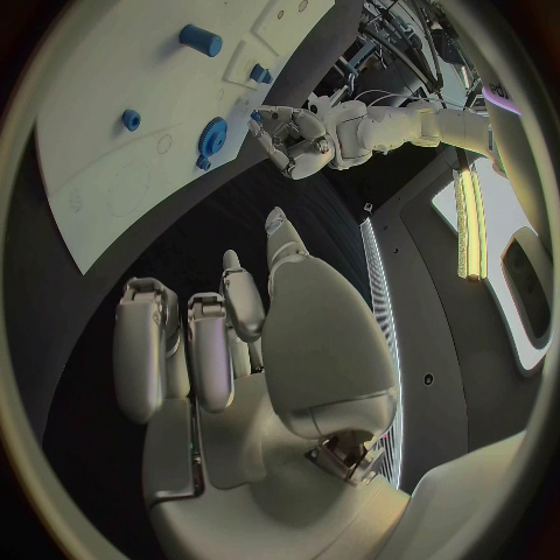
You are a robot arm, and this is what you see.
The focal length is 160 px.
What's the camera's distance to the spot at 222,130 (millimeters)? I'd estimate 212 mm.
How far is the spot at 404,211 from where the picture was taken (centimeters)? Looks like 222.6 cm.
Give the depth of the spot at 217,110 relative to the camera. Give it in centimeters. 18.1 cm.
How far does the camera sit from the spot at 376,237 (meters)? Estimated at 2.701 m.
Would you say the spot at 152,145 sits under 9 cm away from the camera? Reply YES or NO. NO
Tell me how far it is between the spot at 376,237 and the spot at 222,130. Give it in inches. Somewhere around 129.3 in.
